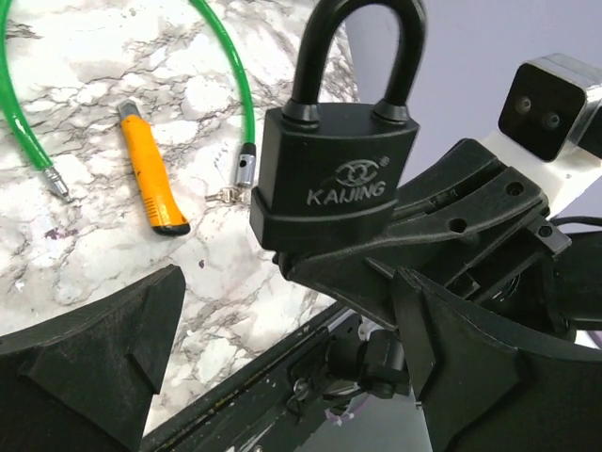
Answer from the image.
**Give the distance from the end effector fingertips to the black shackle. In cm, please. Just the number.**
9.3

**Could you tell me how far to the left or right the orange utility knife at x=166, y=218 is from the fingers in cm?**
left: 13.1

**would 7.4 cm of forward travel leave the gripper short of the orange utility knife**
yes

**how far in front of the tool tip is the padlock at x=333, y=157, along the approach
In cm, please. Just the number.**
1.1

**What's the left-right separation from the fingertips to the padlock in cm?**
right: 1.6

